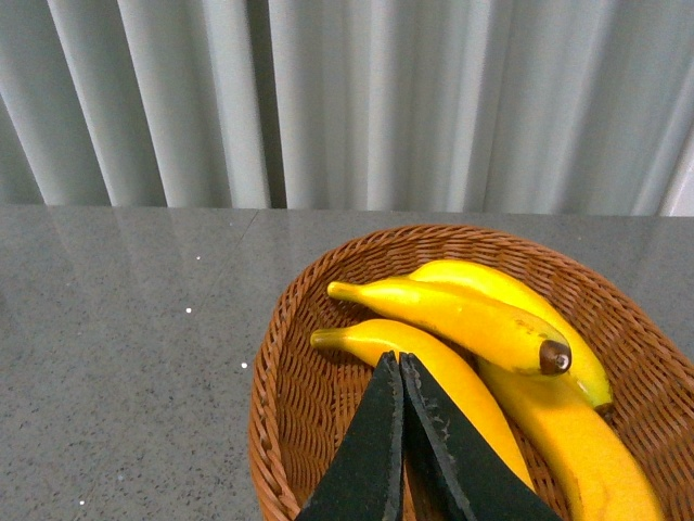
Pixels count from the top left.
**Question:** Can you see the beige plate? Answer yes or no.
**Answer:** No.

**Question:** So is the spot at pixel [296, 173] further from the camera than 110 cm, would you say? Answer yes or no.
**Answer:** No.

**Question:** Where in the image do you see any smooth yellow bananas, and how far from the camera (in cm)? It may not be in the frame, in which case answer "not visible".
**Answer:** [466, 320], 27.5 cm

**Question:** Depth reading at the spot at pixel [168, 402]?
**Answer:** 32.0 cm.

